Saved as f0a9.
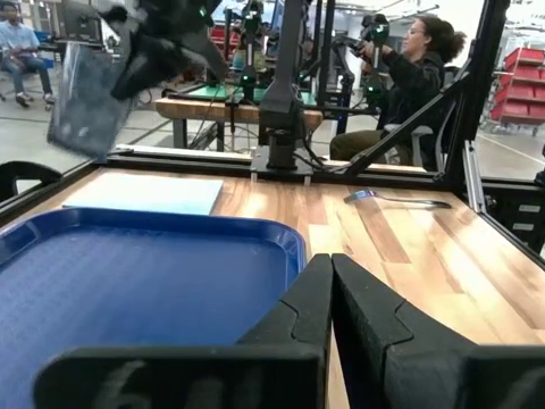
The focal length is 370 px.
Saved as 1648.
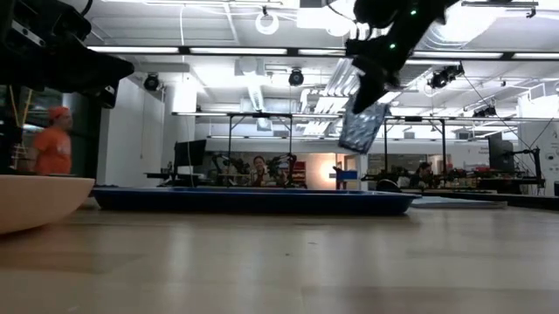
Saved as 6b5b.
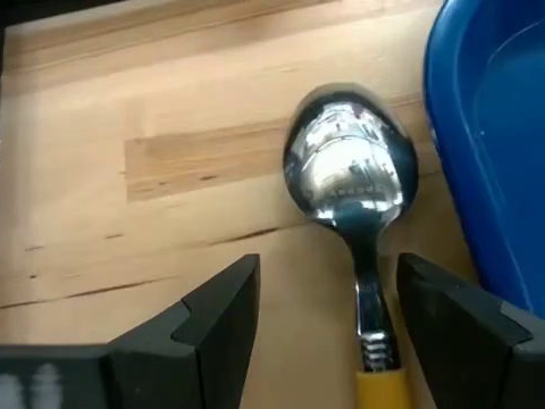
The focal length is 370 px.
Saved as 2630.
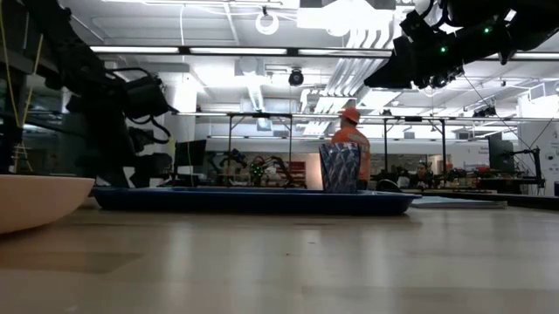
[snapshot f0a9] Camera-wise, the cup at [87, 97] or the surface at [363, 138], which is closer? The cup at [87, 97]
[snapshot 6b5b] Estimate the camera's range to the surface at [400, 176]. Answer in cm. 10.1 cm
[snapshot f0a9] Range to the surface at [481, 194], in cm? 66.8 cm
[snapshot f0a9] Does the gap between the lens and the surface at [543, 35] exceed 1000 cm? No
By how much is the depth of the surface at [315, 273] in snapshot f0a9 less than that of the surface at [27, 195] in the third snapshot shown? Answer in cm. 5.3 cm
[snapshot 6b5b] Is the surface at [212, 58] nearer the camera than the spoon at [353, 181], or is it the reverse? The spoon at [353, 181]
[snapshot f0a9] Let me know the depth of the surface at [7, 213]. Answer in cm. 51.7 cm
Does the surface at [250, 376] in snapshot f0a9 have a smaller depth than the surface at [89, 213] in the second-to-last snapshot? Yes
